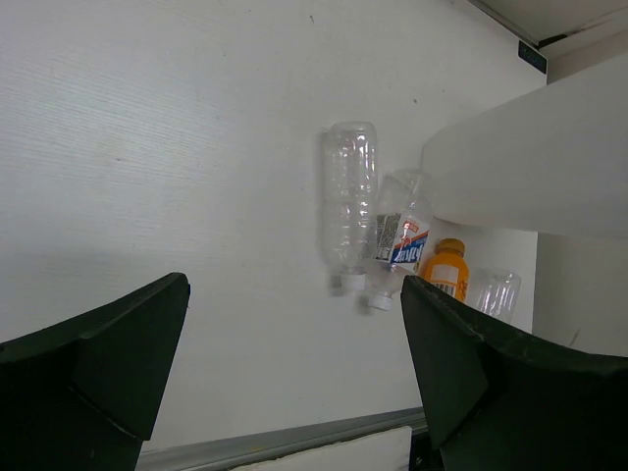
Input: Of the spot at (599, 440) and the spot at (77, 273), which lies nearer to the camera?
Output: The spot at (599, 440).
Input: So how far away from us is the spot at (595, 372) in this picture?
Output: ~0.050m.
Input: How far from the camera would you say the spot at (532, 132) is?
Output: ~0.447m.
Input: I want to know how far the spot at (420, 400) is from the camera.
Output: ~0.613m.
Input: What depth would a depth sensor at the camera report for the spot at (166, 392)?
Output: ~0.406m.
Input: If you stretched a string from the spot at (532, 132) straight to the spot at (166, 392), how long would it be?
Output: ~0.504m.
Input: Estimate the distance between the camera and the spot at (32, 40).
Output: ~0.340m.
